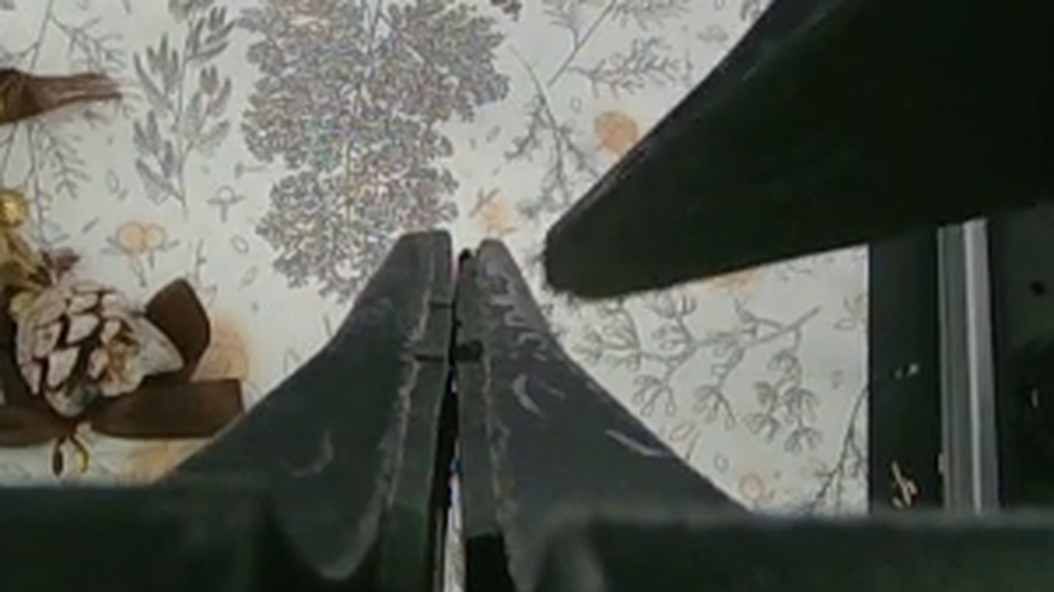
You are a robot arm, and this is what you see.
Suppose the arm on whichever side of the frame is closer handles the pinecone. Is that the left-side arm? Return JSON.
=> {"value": "yes"}
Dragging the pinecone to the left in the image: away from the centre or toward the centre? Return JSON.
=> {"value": "away from the centre"}
